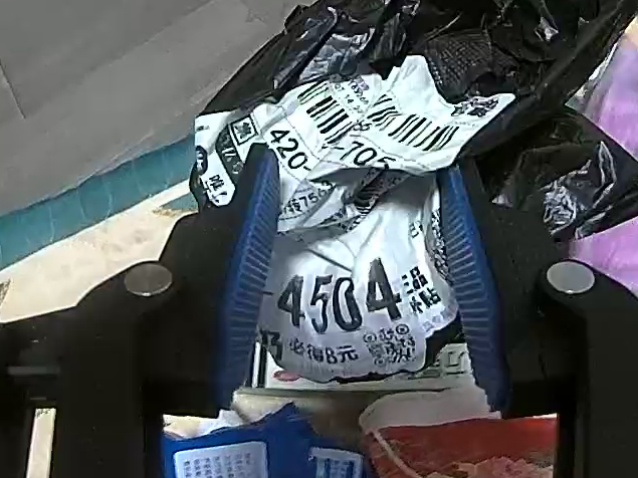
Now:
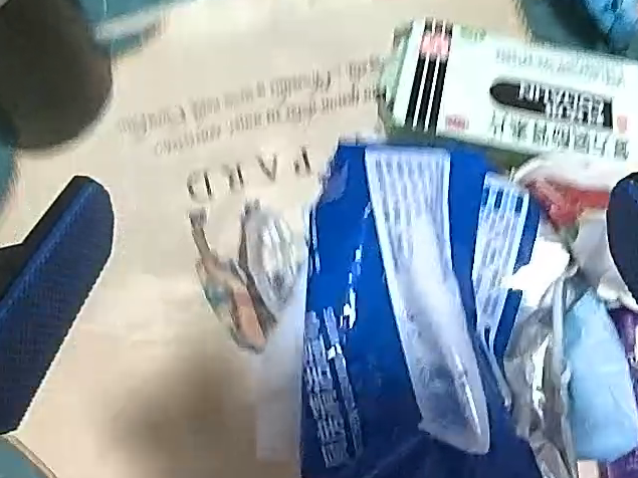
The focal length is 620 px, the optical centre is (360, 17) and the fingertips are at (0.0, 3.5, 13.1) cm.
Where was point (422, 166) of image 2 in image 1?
[231, 461]
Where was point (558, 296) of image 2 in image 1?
out of view
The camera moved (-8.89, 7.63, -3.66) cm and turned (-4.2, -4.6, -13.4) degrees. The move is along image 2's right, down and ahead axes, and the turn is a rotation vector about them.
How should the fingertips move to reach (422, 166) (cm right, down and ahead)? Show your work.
Match in image 1: (231, 461)
Lens distortion: too large to triangulate
Depth by eye ≈ 22.7 cm
Right of the camera = (x − centre x) × depth / focal length = (422 − 360) × 22.7 / 620 = 2.3 cm
Down from the camera = (y − centre y) × depth / focal length = (166 − 17) × 22.7 / 620 = 5.5 cm
From the fingertips = (right, down, depth) − fingertips = (2.3, 5.5, 22.7) − (0.0, 3.5, 13.1) = (2.3, 2.0, 9.6) cm
Between the fingers? no
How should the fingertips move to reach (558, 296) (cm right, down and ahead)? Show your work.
Match in image 1: out of view, so can't triangulate
Depth by eye ≈ 21.3 cm
Right of the camera ≈ 7.6 cm
Down from the camera ≈ 10.8 cm
From the fingertips = (right, down, depth) − fingertips = (7.6, 10.8, 21.3) − (0.0, 3.5, 13.1) = (7.6, 7.3, 8.2) cm
Between the fingers? no
